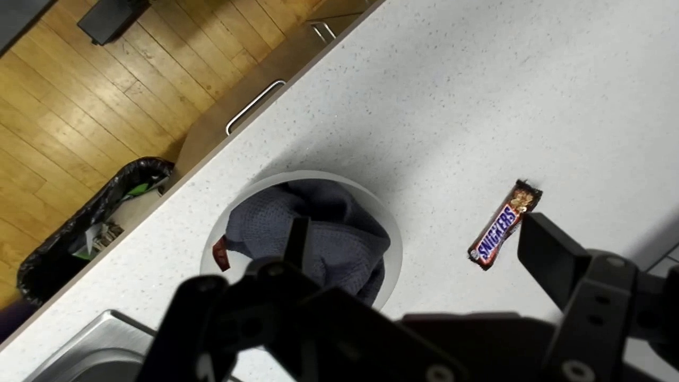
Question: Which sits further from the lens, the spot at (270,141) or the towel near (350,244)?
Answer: The spot at (270,141) is farther.

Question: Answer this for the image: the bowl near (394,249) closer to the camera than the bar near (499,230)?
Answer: Yep.

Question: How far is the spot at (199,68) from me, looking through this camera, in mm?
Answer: Its depth is about 1162 mm.

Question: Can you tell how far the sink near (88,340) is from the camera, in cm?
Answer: It's roughly 43.1 cm from the lens.

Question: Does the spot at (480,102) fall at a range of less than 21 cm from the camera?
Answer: Nope.

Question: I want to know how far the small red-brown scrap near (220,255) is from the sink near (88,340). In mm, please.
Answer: Estimated: 199 mm.

